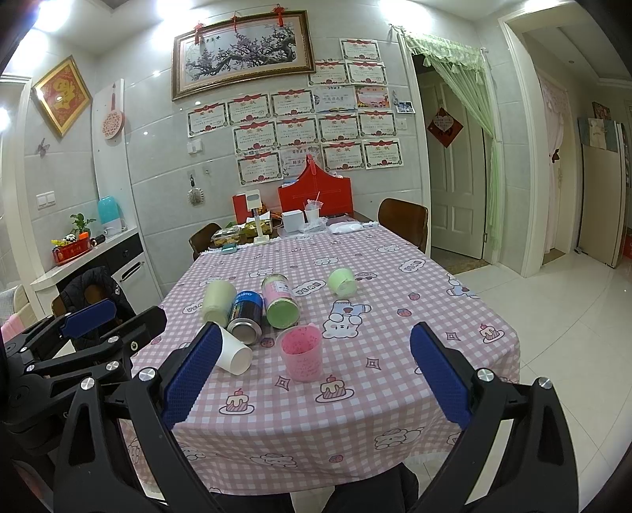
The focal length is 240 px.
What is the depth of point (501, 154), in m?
1.578
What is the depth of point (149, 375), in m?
0.063
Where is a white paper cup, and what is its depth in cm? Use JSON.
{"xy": [236, 358], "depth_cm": 34.5}
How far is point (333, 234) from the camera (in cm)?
104.0
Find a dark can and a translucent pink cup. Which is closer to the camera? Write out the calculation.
Dark can: at (244, 321), depth ≈ 41.3 cm
Translucent pink cup: at (299, 344), depth ≈ 35.2 cm
Depths: 35.2 < 41.3
Answer: translucent pink cup
